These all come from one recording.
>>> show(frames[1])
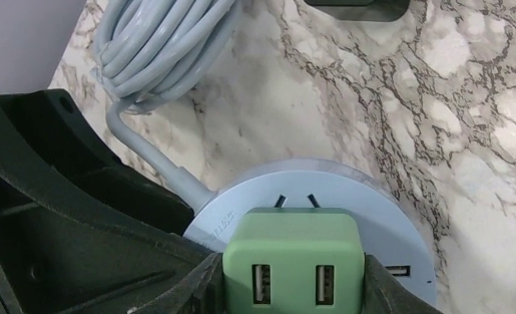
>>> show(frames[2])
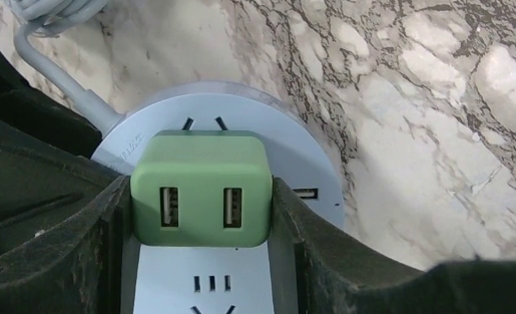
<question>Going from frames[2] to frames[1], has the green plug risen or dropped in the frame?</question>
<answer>dropped</answer>
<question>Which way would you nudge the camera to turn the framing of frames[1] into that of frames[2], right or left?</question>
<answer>right</answer>
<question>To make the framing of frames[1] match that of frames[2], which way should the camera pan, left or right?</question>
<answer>right</answer>
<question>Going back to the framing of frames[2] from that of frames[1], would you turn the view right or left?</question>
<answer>right</answer>
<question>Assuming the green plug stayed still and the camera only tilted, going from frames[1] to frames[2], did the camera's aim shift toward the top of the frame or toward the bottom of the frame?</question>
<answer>toward the bottom of the frame</answer>
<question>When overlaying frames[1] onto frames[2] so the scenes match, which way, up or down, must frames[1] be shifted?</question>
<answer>up</answer>
